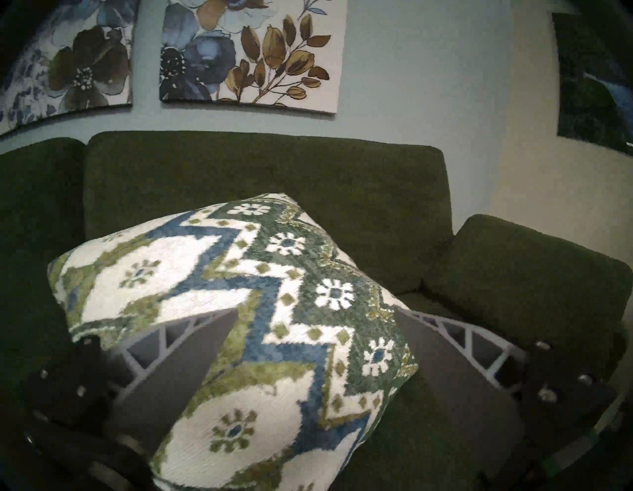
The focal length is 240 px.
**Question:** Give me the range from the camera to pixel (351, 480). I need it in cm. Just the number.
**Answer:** 24.5

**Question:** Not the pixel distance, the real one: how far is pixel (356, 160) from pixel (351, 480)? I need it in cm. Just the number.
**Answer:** 63.2

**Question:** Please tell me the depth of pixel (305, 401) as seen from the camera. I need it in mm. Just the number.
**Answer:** 194

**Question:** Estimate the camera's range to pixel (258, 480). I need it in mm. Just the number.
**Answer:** 150

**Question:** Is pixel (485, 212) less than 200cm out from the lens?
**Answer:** yes

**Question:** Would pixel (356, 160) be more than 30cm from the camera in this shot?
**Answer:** yes

